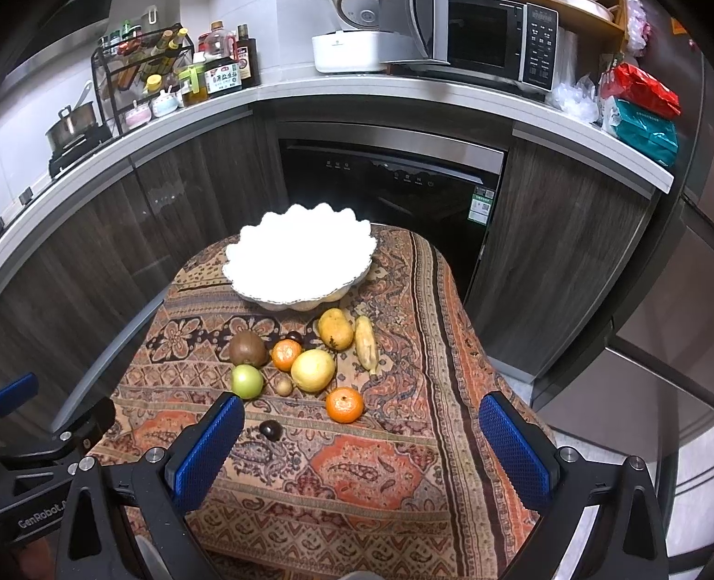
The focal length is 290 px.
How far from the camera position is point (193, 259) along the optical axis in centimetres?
60.0

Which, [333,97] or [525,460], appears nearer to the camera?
[525,460]

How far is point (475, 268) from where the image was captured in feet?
2.18

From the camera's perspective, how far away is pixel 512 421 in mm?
79

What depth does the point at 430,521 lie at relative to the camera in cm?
22.4

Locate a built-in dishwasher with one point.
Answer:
[394, 186]

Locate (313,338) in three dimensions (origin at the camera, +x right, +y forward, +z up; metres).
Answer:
(-0.068, 0.438, -0.075)

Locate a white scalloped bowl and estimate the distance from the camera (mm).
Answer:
(301, 257), 570 mm

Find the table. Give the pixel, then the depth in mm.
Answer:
[465, 423], 308 mm

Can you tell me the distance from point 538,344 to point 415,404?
0.56 meters

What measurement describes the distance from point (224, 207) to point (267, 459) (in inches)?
25.25

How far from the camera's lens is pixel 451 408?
32.8 cm

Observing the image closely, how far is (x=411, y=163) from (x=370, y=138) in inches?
4.35

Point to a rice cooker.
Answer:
(353,43)

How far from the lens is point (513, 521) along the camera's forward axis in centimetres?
19.8

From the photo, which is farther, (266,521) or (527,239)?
(527,239)

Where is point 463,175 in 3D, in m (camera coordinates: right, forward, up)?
(0.218, 0.529, 0.240)

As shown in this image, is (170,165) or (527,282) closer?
(170,165)

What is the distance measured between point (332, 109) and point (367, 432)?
2.136ft

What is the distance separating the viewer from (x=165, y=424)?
0.32 meters

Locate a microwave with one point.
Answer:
(486, 38)

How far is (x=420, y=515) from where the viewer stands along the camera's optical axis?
0.773ft
